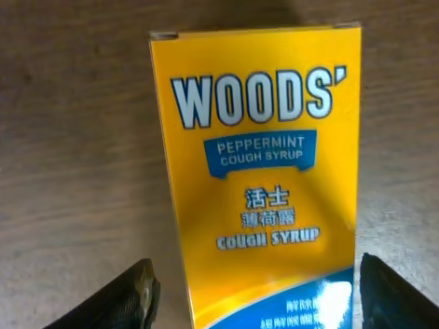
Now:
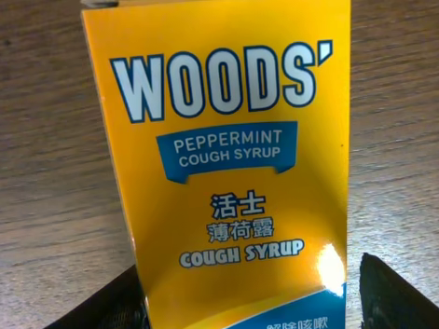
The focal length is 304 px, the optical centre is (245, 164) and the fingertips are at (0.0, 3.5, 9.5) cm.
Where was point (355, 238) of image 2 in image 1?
[381, 230]
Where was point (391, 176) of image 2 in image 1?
[415, 177]
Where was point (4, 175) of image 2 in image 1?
[80, 165]
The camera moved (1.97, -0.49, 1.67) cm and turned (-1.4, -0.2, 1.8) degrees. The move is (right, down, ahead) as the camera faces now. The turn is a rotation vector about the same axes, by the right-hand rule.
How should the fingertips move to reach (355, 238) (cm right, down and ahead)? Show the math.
Same point in image 1: (381, 230)
Lens distortion: small
Without the rotation = (381, 230) rotated by (1.4, 0.2, -1.8) degrees = (384, 218)
Parallax in x = 384 − 355 = 29 px
Pixels from centre = 384 − 245 = 139 px
Depth = (focal length × move right − pixels from centre × move ahead) ÷ parallax = (304 × 1.97 − 139 × 1.67) ÷ 29 = (598.88 − 232.13) ÷ 29 = 366.75 ÷ 29 = 12.6 cm
Right of the camera = (x − centre x) × depth ÷ focal length = (355 − 245) × 12.6 ÷ 304 = 4.6 cm
Down from the camera = (y − centre y) × depth ÷ focal length = (238 − 164) × 12.6 ÷ 304 = 3.1 cm
From the fingertips = (right, down, depth) − fingertips = (4.6, 3.1, 12.6) − (0.0, 3.5, 9.5) = (4.6, -0.4, 3.1) cm
If I closed now, would that point be between the fingertips? no
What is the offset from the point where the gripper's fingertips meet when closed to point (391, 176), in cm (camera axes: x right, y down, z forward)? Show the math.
Same point in image 1: (415, 177)
Lens distortion: small
Without the rotation = (415, 177) rotated by (1.4, 0.2, -1.8) degrees = (417, 164)
Parallax in x = 417 − 391 = 26 px
Pixels from centre = 417 − 245 = 172 px
Depth = (focal length × move right − pixels from centre × move ahead) ÷ parallax = (304 × 1.97 − 172 × 1.67) ÷ 26 = (598.88 − 287.24) ÷ 26 = 311.64 ÷ 26 = 12.0 cm
Right of the camera = (x − centre x) × depth ÷ focal length = (391 − 245) × 12.0 ÷ 304 = 5.8 cm
Down from the camera = (y − centre y) × depth ÷ focal length = (176 − 164) × 12.0 ÷ 304 = 0.5 cm
From the fingertips = (right, down, depth) − fingertips = (5.8, 0.5, 12.0) − (0.0, 3.5, 9.5) = (5.8, -3.0, 2.5) cm
If I closed now, would that point be between the fingertips? no
